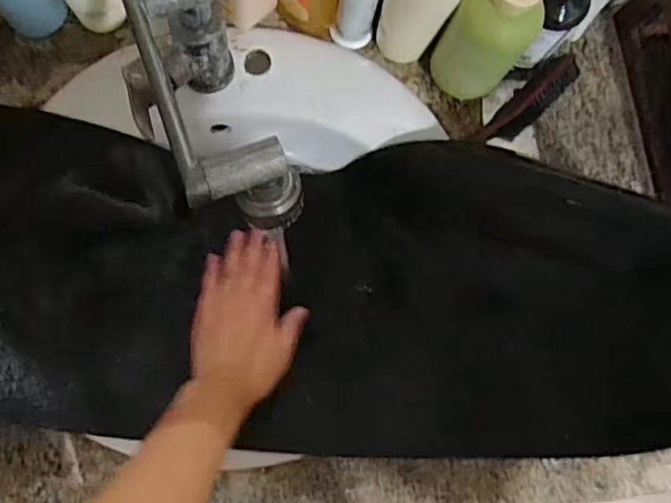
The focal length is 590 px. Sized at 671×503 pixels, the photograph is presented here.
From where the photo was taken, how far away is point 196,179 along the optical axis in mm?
375

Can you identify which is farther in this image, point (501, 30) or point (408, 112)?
point (408, 112)

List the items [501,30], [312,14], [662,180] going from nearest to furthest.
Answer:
[501,30]
[312,14]
[662,180]

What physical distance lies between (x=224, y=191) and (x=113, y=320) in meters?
0.289

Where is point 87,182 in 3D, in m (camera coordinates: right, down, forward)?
(-0.264, -0.074, 0.602)

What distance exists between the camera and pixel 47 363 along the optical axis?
1.808ft

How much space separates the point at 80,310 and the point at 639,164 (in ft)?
1.966

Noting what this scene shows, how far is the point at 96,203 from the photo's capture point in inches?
23.86

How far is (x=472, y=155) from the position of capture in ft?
1.951

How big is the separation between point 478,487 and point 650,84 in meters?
0.459

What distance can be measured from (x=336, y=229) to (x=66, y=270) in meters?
0.276

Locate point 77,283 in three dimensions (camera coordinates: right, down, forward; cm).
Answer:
(-26.4, 3.2, 58.4)

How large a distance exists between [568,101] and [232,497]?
53.3cm

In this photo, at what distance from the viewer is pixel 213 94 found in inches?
23.88

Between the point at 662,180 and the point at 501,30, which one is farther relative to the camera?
the point at 662,180

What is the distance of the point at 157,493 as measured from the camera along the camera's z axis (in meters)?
0.394

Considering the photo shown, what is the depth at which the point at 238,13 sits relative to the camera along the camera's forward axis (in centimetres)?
57.9

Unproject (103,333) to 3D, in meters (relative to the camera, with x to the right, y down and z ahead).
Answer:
(-0.237, 0.082, 0.589)

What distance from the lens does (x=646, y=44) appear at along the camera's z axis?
669 millimetres

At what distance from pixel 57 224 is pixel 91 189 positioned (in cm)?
5.2

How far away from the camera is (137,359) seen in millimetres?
601

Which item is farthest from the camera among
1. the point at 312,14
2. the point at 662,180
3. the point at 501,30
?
the point at 662,180

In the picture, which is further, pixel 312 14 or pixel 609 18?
pixel 609 18
